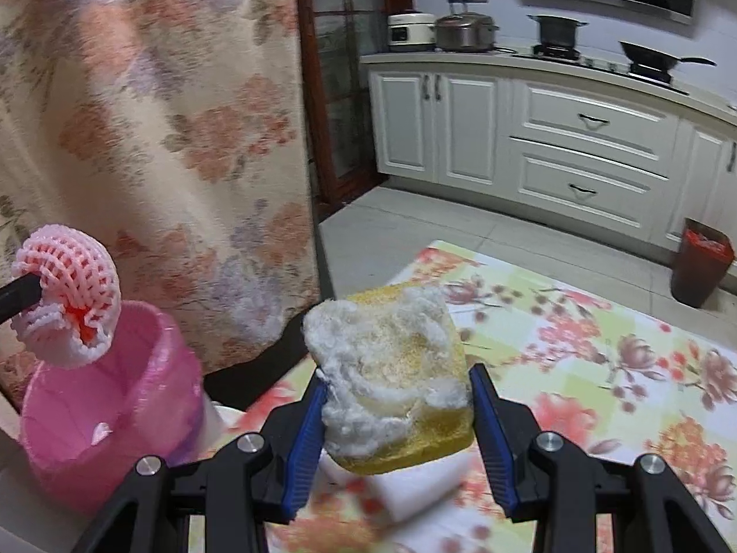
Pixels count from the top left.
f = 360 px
(1) Not the length, the width: how wide is the yellow sponge?
Solution: about 4.5 cm
(2) How much is the distance from the table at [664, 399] to the yellow sponge at [391, 375]?
Solution: about 32.6 cm
(3) Which one is less deep in the scene, the table or the white block?
Solution: the white block
